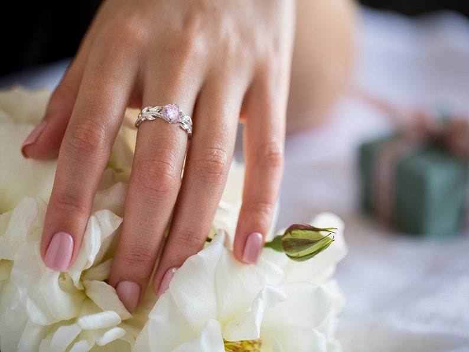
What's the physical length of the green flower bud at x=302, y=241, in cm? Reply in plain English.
About 2.3 centimeters, I think.

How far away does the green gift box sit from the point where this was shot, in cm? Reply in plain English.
I'd estimate 48.5 centimeters.

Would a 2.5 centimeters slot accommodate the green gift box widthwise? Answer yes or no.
no

